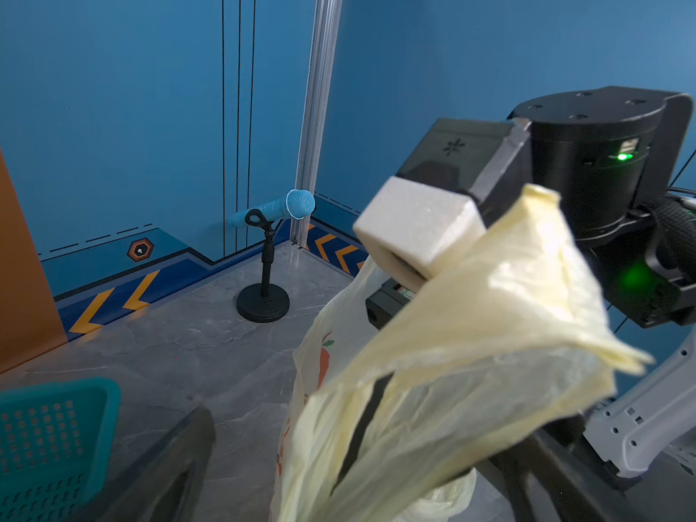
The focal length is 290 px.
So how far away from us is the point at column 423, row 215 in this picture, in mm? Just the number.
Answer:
80
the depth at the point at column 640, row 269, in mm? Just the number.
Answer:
157
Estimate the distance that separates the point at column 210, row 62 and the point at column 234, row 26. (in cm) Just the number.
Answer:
8.3
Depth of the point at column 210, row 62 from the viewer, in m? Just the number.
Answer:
0.543
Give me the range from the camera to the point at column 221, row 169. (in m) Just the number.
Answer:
0.658
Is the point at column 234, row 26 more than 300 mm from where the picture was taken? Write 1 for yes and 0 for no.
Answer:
1
